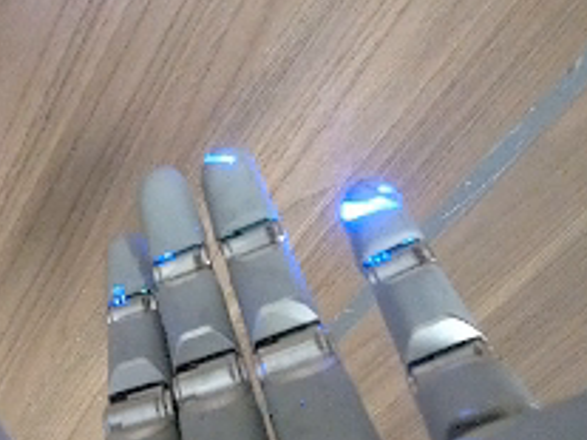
The camera sees the point at (299, 44) at a depth of 31.0 cm.
The estimated distance from the point at (483, 103) to the point at (554, 120) is 4.9 cm.
In this image, the depth of the point at (554, 100) is roughly 40.0 cm.
